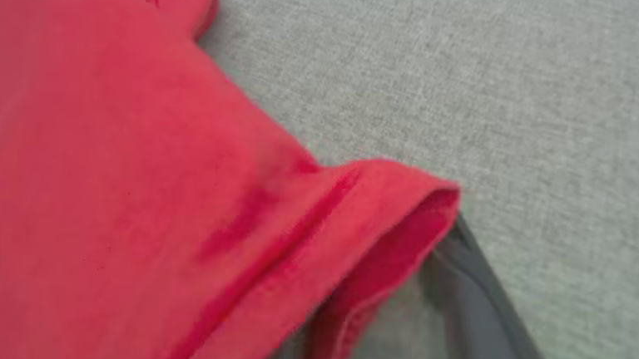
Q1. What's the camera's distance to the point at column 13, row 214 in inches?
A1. ~3.7 inches

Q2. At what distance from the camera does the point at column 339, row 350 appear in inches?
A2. ~3.0 inches

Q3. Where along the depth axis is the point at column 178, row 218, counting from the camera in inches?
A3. ~3.3 inches

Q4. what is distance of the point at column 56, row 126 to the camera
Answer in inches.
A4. ~3.9 inches

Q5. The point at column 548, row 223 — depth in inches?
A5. ~3.5 inches

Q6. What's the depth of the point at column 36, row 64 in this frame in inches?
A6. ~4.2 inches

